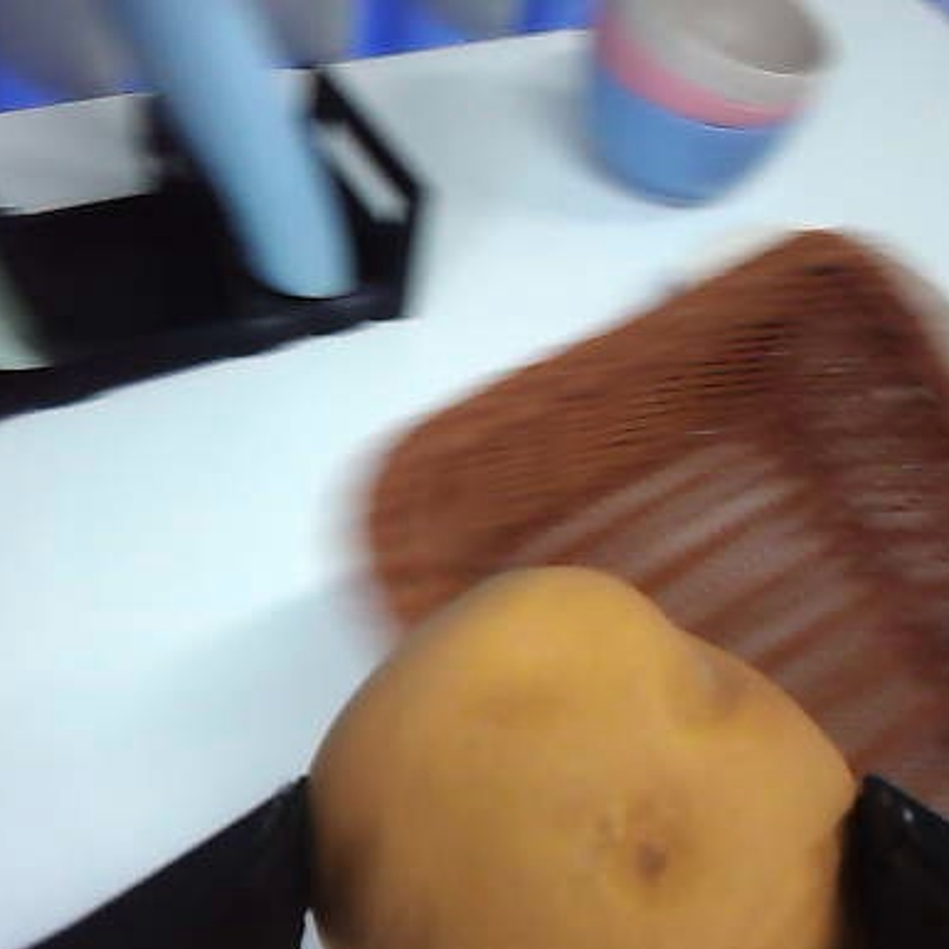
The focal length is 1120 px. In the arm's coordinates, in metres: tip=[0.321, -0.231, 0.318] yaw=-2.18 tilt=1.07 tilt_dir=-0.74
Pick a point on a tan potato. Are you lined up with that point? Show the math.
Tan potato: pixel (602, 913)
Where the gripper would land, going straight down: (584, 819)
Gap right in the picture ≈ -0.002 m
Gap up in the picture ≈ -0.020 m
Picture right, in the arm's axes = (cos(yaw), sin(yaw)) = (cos(-2.18), sin(-2.18)) = (-0.572, -0.820)
Picture up, in the arm's axes = (-sin(yaw), cos(yaw)) = (0.820, -0.572)
Move = gap right × picture right + gap up × picture up = -0.002 × (-0.572, -0.820) + (-0.020) × (0.820, -0.572) = (-0.015, 0.013) m
New position = tip + move = (0.321, -0.231) + (-0.015, 0.013) = (0.306, -0.218) m
Distance to move = √((-0.015)² + 0.013²) = 0.01985 m
Lined up (within 0.02 m)? 0.01985 < 0.02, so yes
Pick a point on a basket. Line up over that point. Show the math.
Basket: pixel (839, 619)
Where the gripper would land, going straight down: (584, 819)
Gap right in the picture ≈ 0.141 m
Gap up in the picture ≈ 0.201 m
Picture right, in the arm's axes = (cos(yaw), sin(yaw)) = (cos(-2.18), sin(-2.18)) = (-0.572, -0.820)
Picture up, in the arm's axes = (-sin(yaw), cos(yaw)) = (0.820, -0.572)
Move = gap right × picture right + gap up × picture up = 0.141 × (-0.572, -0.820) + 0.201 × (0.820, -0.572) = (0.084, -0.231) m
New position = tip + move = (0.321, -0.231) + (0.084, -0.231) = (0.405, -0.462) m
Distance to move = √(0.084² + (-0.231)²) = 0.246 m
Lined up already (within 0.02 m)? 0.246 ≥ 0.02, so no
